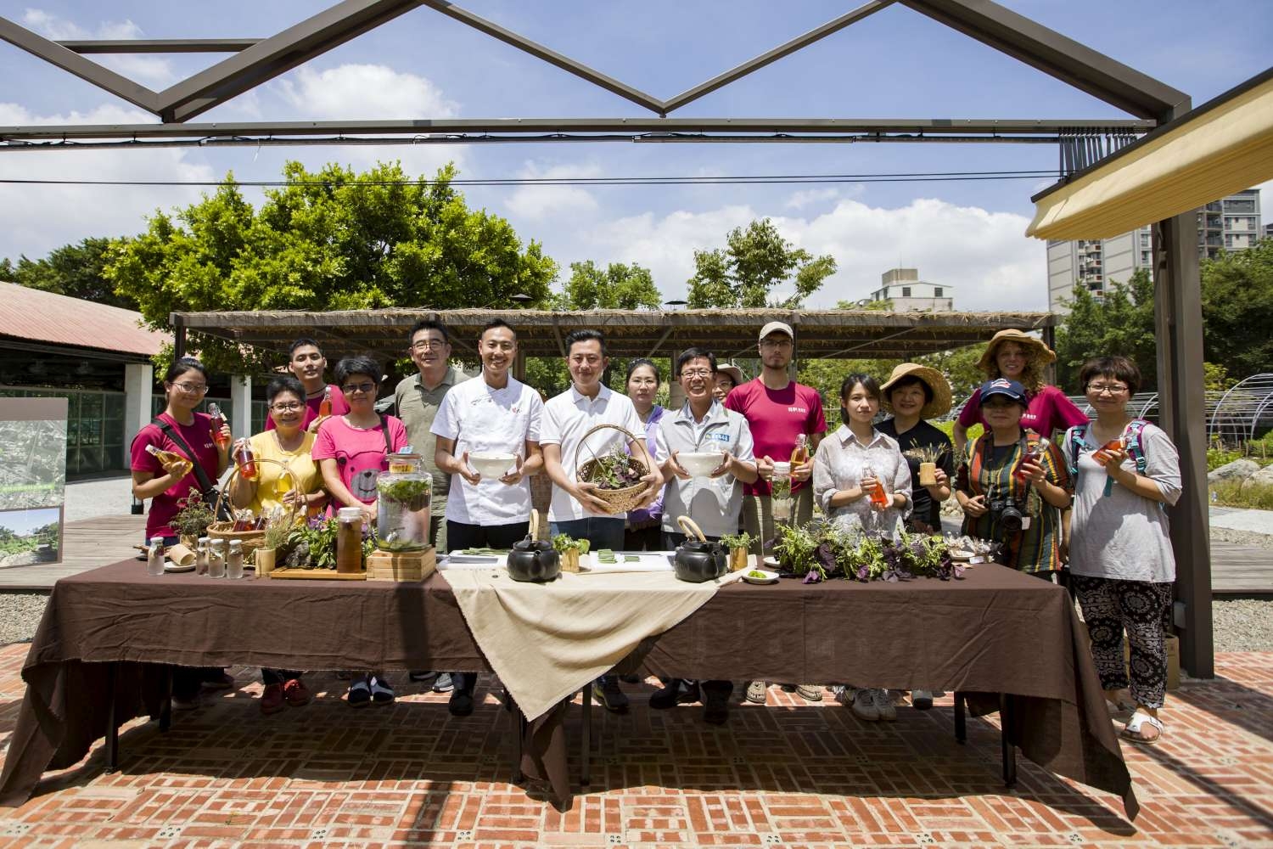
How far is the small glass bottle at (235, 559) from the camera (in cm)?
289.1
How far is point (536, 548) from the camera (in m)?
2.797
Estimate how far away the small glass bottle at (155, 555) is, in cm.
295.5
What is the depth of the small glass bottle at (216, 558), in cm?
289.5
